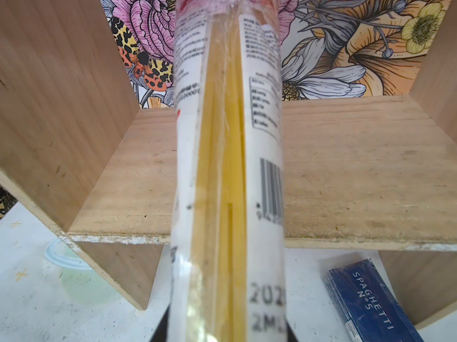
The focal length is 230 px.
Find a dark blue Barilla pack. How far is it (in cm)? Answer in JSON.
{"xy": [385, 336], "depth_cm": 27.4}
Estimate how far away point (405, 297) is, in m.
0.312
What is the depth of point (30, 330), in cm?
35.6
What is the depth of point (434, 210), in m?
0.184
